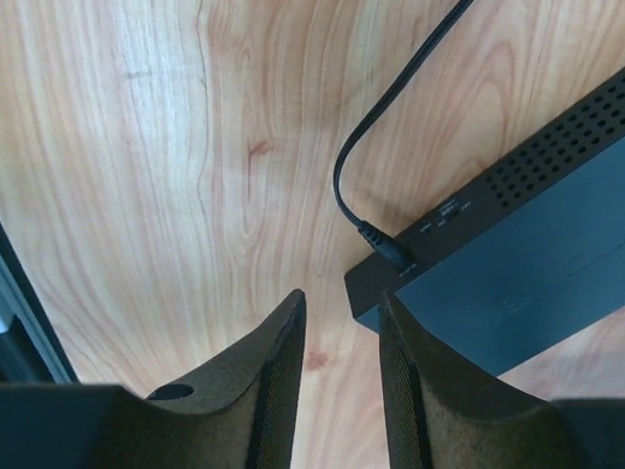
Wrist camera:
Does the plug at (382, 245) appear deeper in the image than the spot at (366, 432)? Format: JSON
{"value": false}
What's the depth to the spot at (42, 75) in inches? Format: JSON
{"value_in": 5.3}
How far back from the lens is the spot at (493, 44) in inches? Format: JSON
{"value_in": 5.6}
